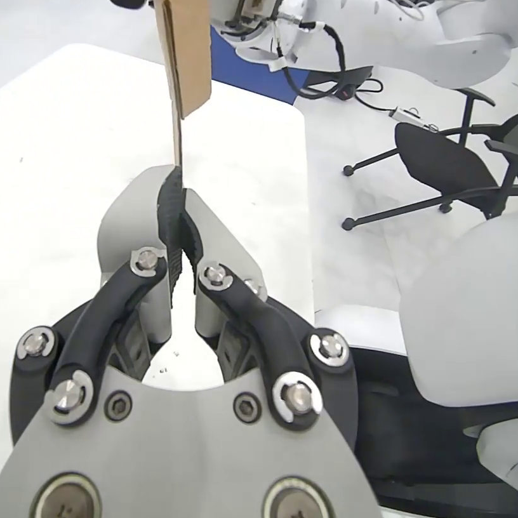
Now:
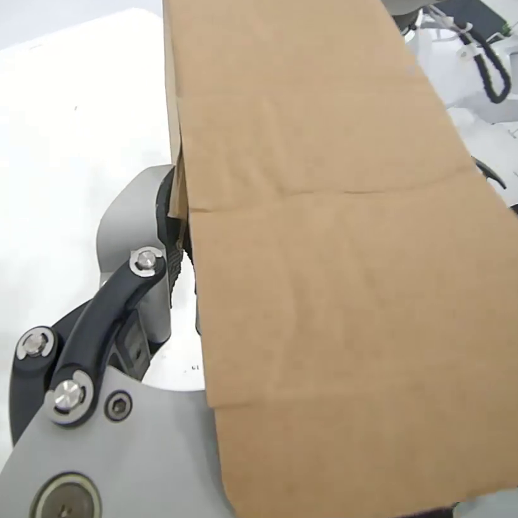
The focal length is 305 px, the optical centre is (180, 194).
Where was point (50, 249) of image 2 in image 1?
[18, 292]
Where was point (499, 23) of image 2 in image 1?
out of view
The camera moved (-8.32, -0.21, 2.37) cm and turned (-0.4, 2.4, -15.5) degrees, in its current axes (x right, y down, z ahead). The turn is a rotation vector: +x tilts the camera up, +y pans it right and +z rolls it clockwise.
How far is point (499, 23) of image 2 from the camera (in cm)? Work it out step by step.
Same point in image 1: out of view, so can't triangulate
Depth ≈ 365.1 cm
